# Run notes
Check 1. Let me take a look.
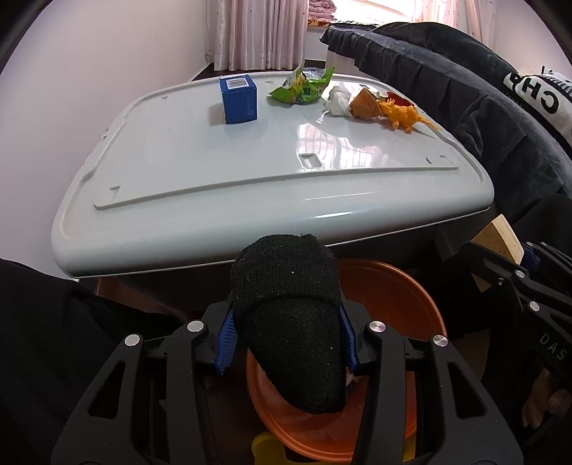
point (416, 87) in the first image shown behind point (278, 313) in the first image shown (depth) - 34 cm
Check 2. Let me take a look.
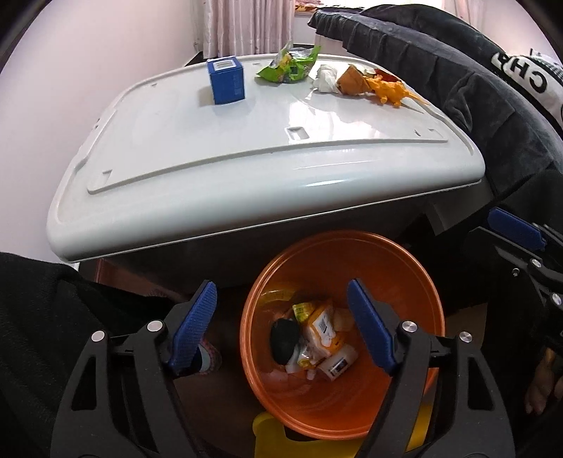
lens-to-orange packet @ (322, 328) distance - 37 cm
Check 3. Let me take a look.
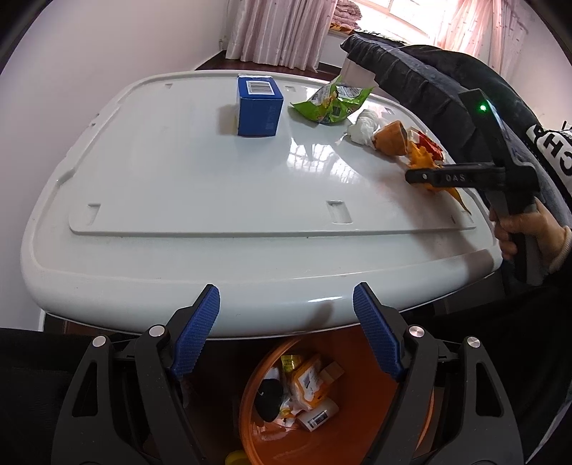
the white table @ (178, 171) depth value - 18 cm
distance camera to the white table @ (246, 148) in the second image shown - 20 cm
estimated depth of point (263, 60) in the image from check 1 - 147 cm
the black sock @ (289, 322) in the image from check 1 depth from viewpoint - 7 cm
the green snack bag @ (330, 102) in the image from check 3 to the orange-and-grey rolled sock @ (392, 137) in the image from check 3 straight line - 10 cm
